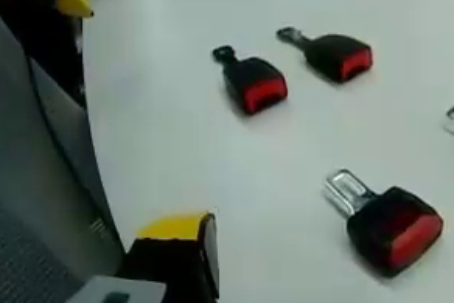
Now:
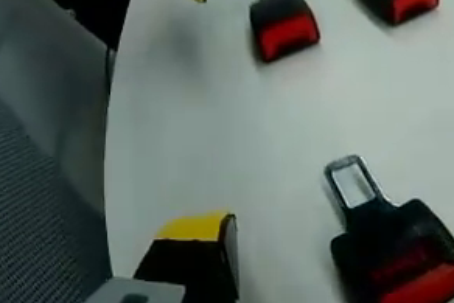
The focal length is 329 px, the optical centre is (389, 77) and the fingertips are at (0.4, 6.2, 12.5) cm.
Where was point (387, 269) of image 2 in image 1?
[385, 229]
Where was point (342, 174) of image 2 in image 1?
[339, 180]
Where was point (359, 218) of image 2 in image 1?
[361, 203]
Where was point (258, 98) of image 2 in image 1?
[249, 142]
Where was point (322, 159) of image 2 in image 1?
[317, 175]
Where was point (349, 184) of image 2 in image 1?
[340, 188]
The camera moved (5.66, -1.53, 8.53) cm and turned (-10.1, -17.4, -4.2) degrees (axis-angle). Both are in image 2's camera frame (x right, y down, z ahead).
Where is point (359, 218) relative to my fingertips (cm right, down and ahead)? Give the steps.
Match in image 1: (361, 203)
Lens distortion: significant, but it mostly cancels in the depth
Without the rotation = (361, 203) rotated by (10.1, 17.4, 4.2) degrees = (454, 143)
Shift in x = 454 - 359 = 95 px
Pixels from centre = 454 - 389 = 65 px
Depth = (focal length * move right - pixels from centre * move ahead) / shift = (329 * 5.66 - 65 * 8.53) / 95 = (1862.14 - 554.45) / 95 = 1307.69 / 95 = 13.8 cm
Right of the camera: about -1.3 cm
Down from the camera: about 6.3 cm
Offset = (right, down, depth) - fingertips = (-1.3, 6.3, 13.8) - (0.4, 6.2, 12.5) = (-1.7, 0.1, 1.3) cm
Between the fingers? maybe
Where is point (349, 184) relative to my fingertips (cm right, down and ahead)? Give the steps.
Match in image 1: (340, 188)
Lens distortion: small
Without the rotation = (340, 188) rotated by (10.1, 17.4, 4.2) degrees = (435, 126)
Shift in x = 435 - 349 = 86 px
Pixels from centre = 435 - 389 = 46 px
Depth = (focal length * move right - pixels from centre * move ahead) / shift = (329 * 5.66 - 46 * 8.53) / 86 = (1862.14 - 392.38) / 86 = 1469.76 / 86 = 17.1 cm
Right of the camera: about -2.2 cm
Down from the camera: about 5.8 cm
Offset = (right, down, depth) - fingertips = (-2.2, 5.8, 17.1) - (0.4, 6.2, 12.5) = (-2.6, -0.4, 4.6) cm
Between the fingers? no
